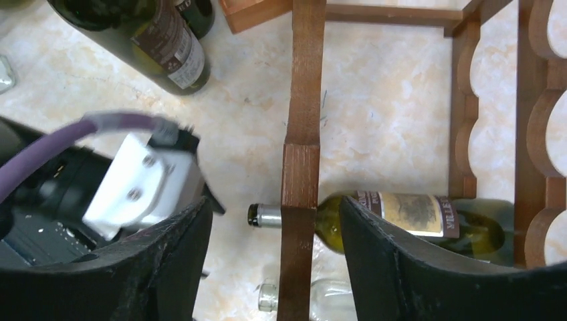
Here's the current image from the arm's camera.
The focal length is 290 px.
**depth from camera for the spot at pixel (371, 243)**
Approximately 10 cm.

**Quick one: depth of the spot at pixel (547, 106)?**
Approximately 24 cm.

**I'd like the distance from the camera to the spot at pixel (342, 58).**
Approximately 39 cm.

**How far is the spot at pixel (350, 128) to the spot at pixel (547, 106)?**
Approximately 19 cm.

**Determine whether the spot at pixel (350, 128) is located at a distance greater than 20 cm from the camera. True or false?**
True.

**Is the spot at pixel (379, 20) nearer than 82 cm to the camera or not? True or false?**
True.

